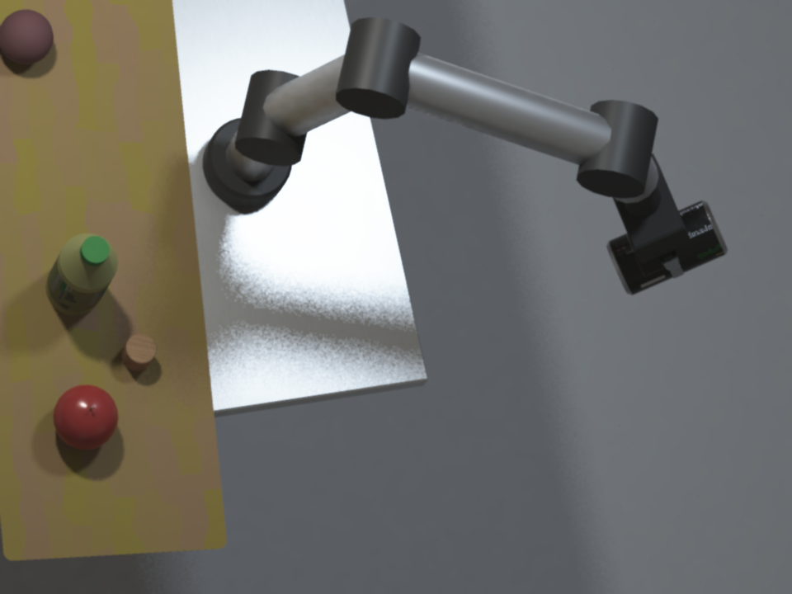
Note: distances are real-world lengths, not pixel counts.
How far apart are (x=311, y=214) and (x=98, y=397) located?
0.354m

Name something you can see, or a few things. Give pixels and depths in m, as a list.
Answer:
- cylinder [139, 352]: 3.902 m
- can [687, 254]: 3.967 m

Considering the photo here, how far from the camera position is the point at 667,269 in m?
3.926

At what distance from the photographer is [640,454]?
16.181 feet

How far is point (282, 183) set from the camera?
3999 millimetres

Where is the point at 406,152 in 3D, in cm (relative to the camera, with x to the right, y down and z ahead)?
(1.4, -20.0, 497.5)

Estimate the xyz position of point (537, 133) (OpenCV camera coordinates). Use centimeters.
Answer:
(14.7, -17.0, 373.3)

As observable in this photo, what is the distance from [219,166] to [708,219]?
54.3cm

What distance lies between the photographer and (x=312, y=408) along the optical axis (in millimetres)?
4834

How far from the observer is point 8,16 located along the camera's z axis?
13.013ft

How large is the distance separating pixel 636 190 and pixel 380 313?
382mm

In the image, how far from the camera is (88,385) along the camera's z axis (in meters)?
3.859

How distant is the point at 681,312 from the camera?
5.008 metres

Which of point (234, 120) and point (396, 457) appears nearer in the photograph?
point (234, 120)

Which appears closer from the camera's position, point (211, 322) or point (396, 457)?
point (211, 322)

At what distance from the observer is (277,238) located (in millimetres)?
4014

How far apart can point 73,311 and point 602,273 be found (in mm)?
1256
